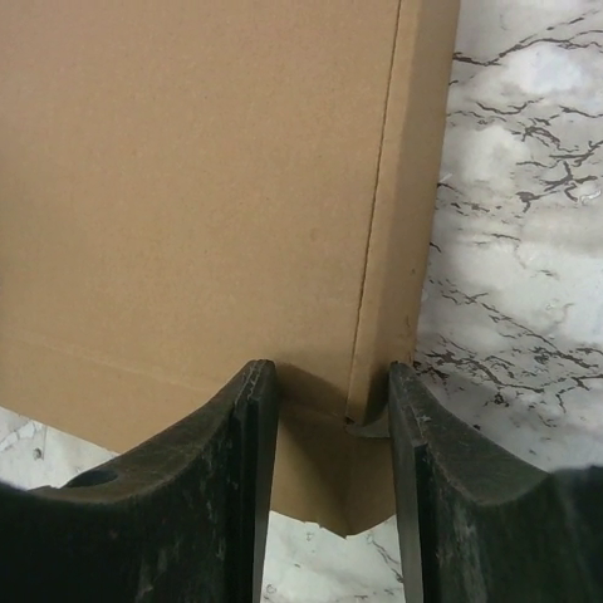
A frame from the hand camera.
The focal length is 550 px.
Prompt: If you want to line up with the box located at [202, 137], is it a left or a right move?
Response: The box? left.

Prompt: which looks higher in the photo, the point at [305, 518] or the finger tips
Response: The finger tips are higher in the photo.

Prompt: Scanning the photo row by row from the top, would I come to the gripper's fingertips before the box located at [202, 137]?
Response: No.

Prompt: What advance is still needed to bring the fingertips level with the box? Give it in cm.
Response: About 6.0 centimeters along the axis.

